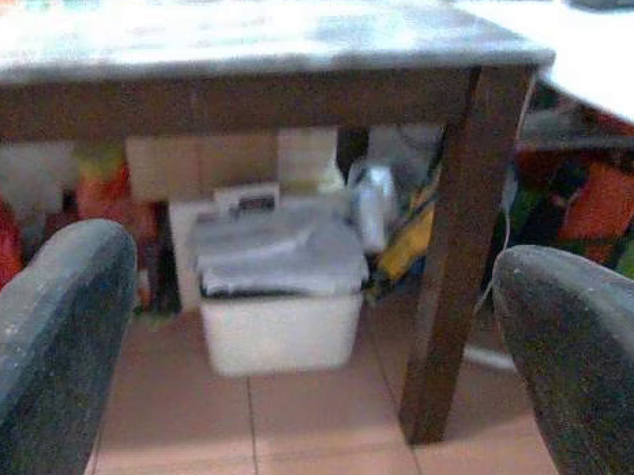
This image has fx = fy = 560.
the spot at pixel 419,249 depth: 114.2 cm
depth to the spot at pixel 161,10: 74.6 cm
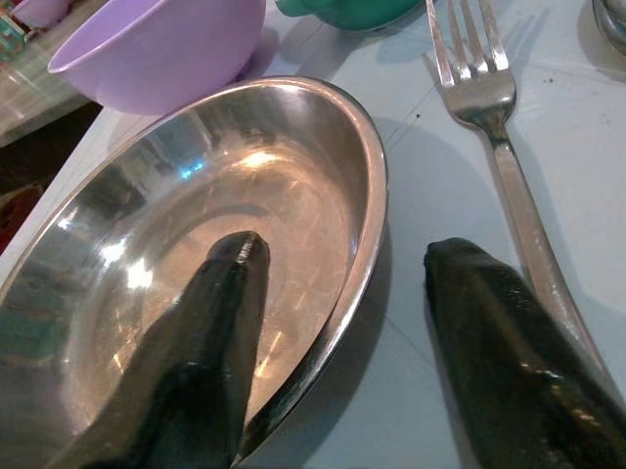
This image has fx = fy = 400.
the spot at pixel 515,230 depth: 10.4 cm
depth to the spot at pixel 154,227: 19.6 cm
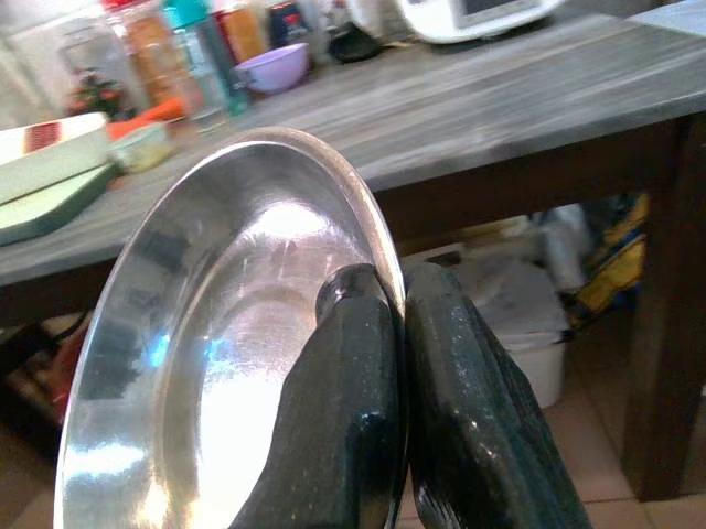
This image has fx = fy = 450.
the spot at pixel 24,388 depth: 84.4 cm
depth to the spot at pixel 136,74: 93.1 cm
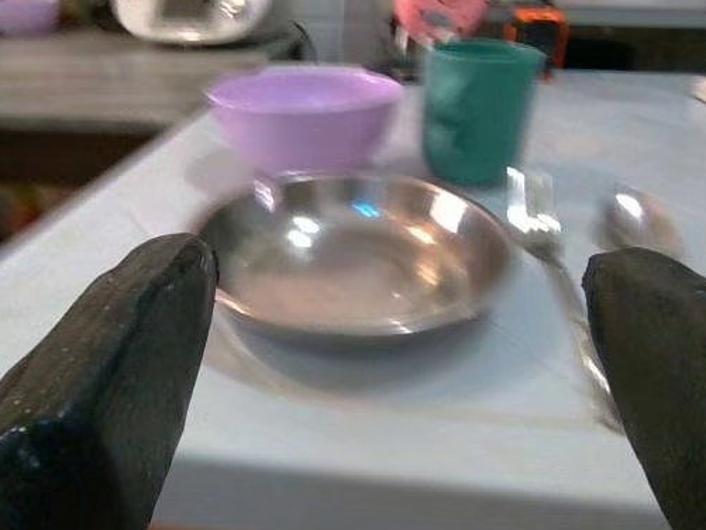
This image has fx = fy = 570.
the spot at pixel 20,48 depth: 91.4 cm
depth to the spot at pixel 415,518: 18.2 cm
